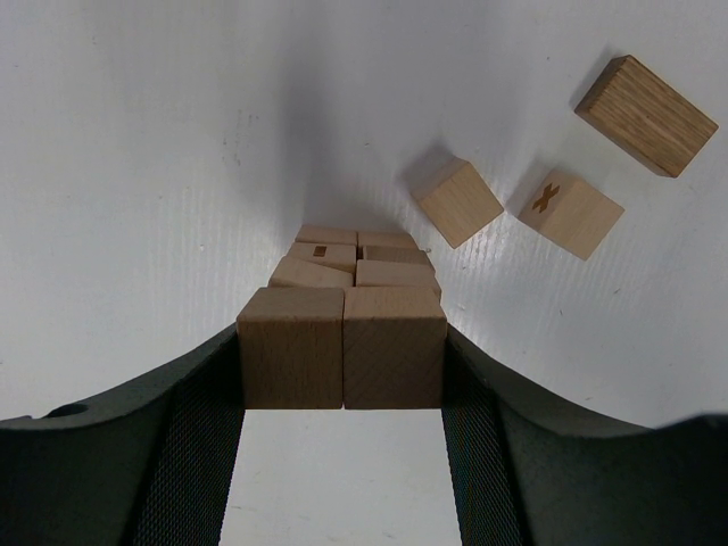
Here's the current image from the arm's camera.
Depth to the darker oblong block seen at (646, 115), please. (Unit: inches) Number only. 8.2
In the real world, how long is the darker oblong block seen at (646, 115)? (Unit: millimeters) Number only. 61
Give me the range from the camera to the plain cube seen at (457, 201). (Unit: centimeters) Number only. 20.4
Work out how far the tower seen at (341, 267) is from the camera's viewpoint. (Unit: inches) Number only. 7.2
